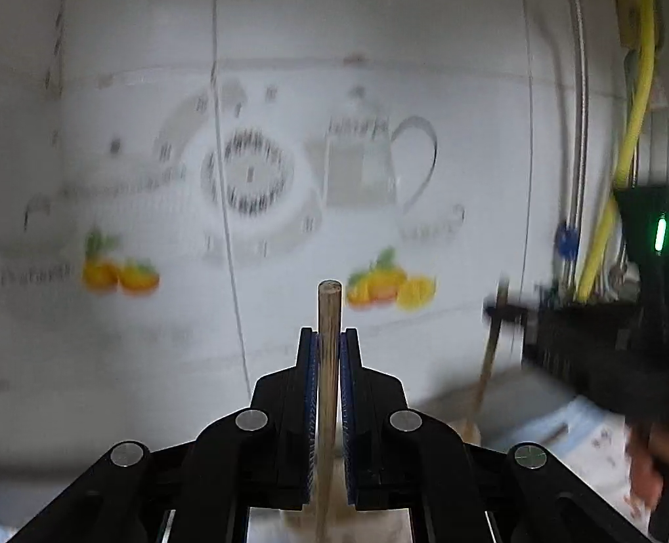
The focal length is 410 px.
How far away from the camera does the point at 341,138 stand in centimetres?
32.7

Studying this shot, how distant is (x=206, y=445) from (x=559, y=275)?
0.505 meters

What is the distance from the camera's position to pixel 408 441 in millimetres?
75

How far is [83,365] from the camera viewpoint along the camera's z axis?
30.9 cm

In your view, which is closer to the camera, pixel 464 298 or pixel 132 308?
pixel 132 308

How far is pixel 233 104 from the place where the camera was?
0.288 meters

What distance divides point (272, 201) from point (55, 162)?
183 millimetres

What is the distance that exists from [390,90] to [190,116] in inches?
6.83

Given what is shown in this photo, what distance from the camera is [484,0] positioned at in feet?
1.077

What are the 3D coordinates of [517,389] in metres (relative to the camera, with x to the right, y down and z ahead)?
(0.247, 0.165, 0.494)

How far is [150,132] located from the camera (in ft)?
0.893

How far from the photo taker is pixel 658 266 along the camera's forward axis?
13.2 centimetres

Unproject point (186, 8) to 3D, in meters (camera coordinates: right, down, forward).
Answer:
(-0.115, -0.201, 0.248)

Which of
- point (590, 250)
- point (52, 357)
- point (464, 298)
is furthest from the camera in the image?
point (590, 250)

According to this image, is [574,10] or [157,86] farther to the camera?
[574,10]

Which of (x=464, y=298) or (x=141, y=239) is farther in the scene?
(x=464, y=298)

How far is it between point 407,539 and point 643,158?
0.634 m

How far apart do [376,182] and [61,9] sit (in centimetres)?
31.2

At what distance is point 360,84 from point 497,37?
175 mm

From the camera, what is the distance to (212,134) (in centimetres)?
29.0

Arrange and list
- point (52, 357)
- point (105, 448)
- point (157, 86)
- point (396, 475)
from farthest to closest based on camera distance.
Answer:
point (105, 448) > point (52, 357) > point (157, 86) > point (396, 475)

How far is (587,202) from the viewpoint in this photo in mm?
462

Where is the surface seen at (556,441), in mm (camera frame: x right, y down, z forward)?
(321, 254, 490)
